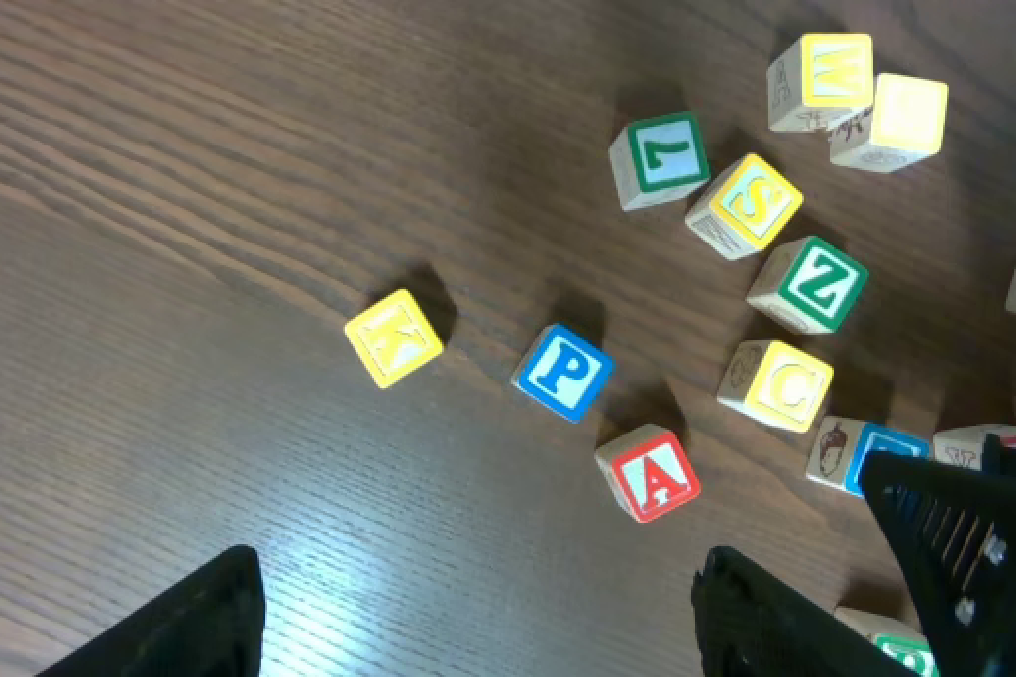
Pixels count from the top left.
1. Does the yellow cube at (393, 335) measure less than 10 millimetres in width?
A: Yes
B: No
B
2. Find the yellow cube at (393, 335) in the image. Is the yellow block at (757, 200) to the right or left of it?
A: left
B: right
B
3. For reaching the yellow cube at (393, 335), does the yellow block at (757, 200) go up or down in the picture?
A: up
B: down
B
4. is the yellow block at (757, 200) narrow enough for a gripper opening of 57 millimetres?
A: Yes
B: No
A
